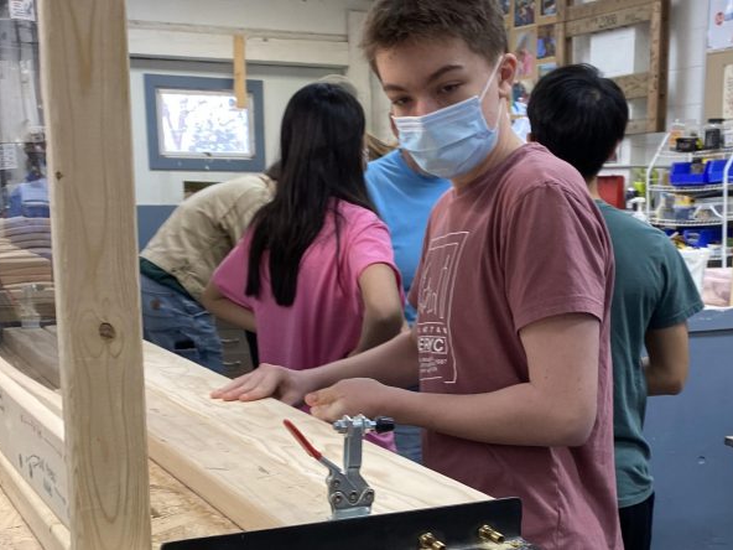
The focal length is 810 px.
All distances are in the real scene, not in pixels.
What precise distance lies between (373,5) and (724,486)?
7.24 feet

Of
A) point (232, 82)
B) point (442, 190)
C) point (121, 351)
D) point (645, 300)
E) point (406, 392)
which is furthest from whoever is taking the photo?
point (232, 82)

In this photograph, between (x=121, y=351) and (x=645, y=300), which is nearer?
(x=121, y=351)

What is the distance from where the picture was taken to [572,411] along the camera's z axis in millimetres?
914

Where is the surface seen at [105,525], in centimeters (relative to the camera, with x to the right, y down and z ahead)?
(-20, 19, 63)

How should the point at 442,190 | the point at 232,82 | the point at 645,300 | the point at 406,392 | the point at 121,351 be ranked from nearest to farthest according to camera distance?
the point at 121,351 < the point at 406,392 < the point at 645,300 < the point at 442,190 < the point at 232,82

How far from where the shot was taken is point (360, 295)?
1.62 metres

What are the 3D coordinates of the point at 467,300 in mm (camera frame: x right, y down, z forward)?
(129, 32, 1035)

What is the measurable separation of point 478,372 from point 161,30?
532cm

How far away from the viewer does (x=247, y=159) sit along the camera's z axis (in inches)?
244

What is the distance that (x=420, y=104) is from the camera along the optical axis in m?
1.11

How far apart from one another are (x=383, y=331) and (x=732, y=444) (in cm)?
105

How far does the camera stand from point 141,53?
5.75 metres

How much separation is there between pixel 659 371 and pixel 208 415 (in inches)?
36.6

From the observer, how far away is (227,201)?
8.20 feet

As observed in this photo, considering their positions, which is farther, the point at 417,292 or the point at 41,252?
the point at 417,292

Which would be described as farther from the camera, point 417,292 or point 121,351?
point 417,292

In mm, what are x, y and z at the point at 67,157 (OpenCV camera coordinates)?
(-208, -81, 571)

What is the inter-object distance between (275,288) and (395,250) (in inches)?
17.9

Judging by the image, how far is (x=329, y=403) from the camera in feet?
3.43

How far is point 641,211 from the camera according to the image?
418 centimetres

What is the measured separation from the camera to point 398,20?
1.05m

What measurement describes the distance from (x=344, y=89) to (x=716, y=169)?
282 centimetres
